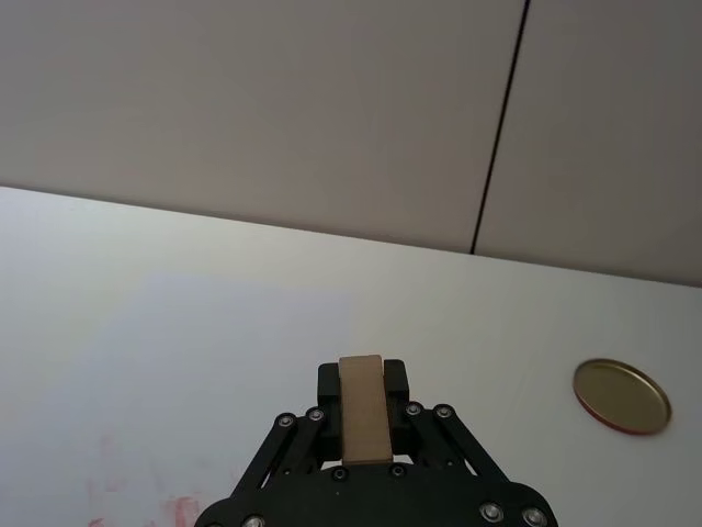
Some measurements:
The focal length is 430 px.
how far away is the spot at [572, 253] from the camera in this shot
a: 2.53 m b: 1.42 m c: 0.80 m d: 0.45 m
d
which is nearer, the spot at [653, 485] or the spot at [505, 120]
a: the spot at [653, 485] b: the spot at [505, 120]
a
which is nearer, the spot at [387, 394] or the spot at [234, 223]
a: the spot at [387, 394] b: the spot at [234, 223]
a
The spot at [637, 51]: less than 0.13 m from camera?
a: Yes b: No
b
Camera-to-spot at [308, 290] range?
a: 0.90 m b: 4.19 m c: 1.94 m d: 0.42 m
d
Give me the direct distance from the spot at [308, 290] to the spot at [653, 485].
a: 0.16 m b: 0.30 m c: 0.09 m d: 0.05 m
b
